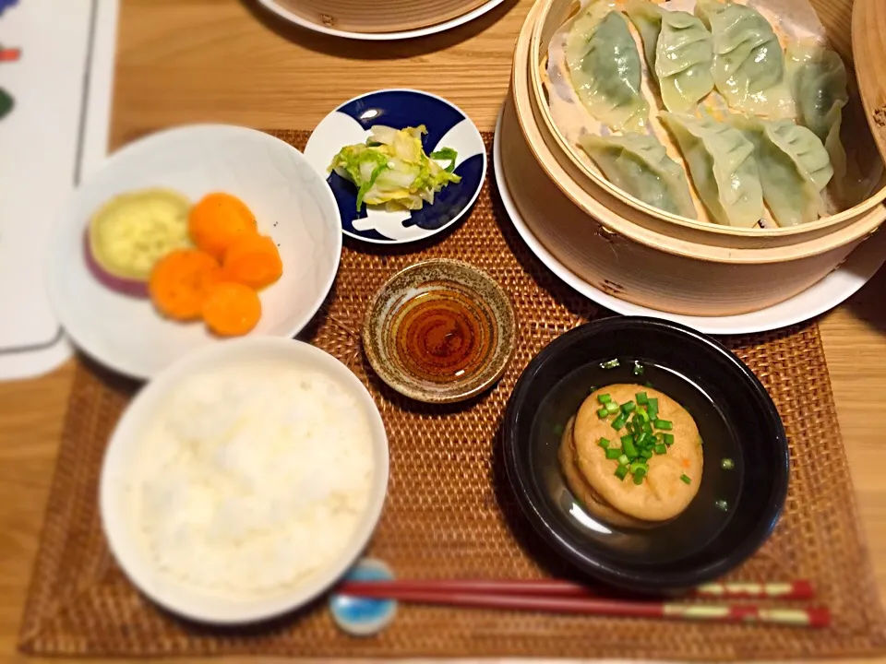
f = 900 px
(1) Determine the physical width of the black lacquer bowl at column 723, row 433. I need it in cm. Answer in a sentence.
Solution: The black lacquer bowl at column 723, row 433 measures 12.9 cm across.
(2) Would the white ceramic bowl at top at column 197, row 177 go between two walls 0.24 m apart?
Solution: Yes
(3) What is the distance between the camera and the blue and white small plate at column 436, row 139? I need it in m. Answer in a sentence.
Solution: Measured from the camera, the blue and white small plate at column 436, row 139 is 0.496 m away.
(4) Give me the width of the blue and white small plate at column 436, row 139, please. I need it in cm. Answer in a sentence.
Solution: The blue and white small plate at column 436, row 139 measures 9.7 cm across.
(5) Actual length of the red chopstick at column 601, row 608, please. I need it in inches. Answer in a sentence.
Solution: At its longest, the red chopstick at column 601, row 608 measures roughly 7.9 in.
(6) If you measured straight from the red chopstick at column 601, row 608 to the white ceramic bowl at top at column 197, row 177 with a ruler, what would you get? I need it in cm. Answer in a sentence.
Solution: The white ceramic bowl at top at column 197, row 177 lies at a distance from the red chopstick at column 601, row 608 of about 24.0 cm.
